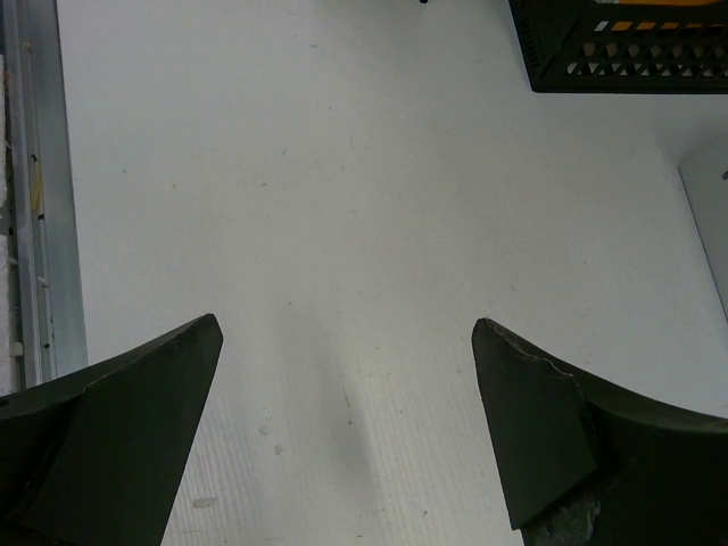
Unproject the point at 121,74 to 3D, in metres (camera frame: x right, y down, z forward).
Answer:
(-0.195, -0.165, 0.354)

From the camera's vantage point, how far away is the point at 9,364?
10.80 inches

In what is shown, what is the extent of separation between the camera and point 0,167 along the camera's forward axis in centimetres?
31.4

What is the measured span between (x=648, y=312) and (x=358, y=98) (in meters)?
0.29

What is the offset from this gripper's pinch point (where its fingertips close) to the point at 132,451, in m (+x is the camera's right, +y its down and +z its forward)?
(-0.044, 0.021, -0.054)

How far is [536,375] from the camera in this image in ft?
0.32

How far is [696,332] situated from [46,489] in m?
0.41

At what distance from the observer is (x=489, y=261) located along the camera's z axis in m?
0.34

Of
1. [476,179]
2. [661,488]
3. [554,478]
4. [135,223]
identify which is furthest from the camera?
[476,179]

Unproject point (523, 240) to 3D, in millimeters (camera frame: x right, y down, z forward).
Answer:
(126, -31, 351)

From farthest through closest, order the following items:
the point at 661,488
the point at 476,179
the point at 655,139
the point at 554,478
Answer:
1. the point at 655,139
2. the point at 476,179
3. the point at 554,478
4. the point at 661,488

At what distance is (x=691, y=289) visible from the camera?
14.02 inches

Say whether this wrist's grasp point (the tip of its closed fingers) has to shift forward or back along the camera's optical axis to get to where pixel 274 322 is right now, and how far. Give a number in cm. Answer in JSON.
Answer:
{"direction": "forward", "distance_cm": 15.5}

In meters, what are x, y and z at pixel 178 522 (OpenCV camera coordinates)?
(-0.110, 0.143, 0.260)

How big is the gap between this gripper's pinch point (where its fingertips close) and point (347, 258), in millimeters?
180

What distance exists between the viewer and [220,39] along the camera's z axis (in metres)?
0.38

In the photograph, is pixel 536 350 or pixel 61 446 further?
pixel 536 350

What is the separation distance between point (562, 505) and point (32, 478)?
0.301 ft

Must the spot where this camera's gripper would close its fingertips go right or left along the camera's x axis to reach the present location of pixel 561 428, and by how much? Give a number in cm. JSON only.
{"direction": "right", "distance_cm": 4.5}

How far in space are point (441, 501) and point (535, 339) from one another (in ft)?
0.43

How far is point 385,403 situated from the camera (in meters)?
0.30

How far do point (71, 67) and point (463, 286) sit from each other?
13.91 inches

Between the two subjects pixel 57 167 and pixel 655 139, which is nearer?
pixel 57 167

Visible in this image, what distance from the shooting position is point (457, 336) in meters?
0.32

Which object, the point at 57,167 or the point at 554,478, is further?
the point at 57,167

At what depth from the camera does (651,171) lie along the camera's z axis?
0.39m

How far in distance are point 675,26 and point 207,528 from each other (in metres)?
0.51
